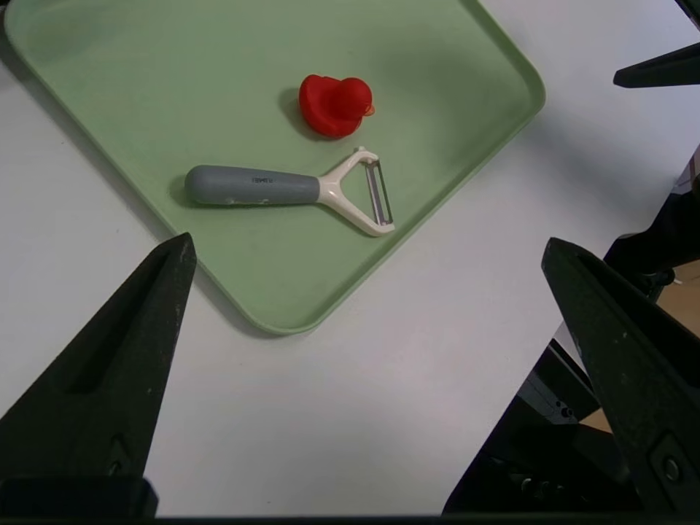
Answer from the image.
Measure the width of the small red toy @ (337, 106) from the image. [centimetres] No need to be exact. Approximately 5 cm
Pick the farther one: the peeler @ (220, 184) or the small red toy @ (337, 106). The small red toy
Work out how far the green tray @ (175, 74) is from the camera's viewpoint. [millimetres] Approximately 314 mm
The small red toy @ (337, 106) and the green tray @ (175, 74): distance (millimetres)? Approximately 111 mm
